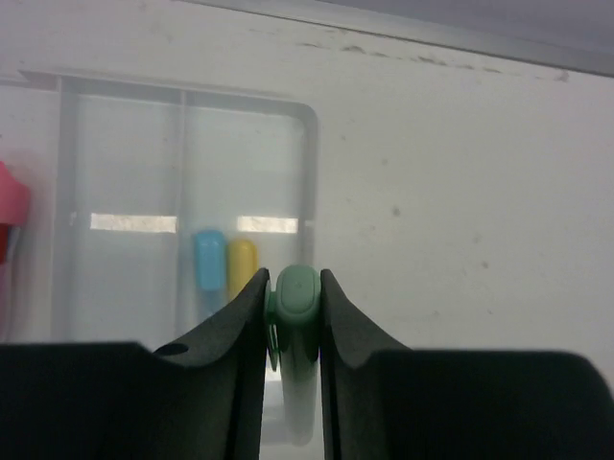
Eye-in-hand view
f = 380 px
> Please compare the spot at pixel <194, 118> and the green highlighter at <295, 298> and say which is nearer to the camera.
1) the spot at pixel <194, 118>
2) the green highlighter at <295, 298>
2)
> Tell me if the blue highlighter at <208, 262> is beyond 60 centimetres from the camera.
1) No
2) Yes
1)
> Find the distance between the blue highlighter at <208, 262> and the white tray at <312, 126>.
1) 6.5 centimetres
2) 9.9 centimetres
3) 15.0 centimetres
3)
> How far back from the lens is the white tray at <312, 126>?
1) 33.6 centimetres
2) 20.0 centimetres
1)
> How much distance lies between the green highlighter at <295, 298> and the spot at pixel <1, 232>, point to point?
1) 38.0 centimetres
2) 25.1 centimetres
2)
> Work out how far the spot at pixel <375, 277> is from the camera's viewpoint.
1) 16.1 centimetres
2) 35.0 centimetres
2)
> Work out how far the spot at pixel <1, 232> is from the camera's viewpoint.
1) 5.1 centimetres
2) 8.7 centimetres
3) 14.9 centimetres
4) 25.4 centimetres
4)
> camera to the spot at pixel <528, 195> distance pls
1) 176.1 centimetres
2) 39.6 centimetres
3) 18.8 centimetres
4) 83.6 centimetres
2)
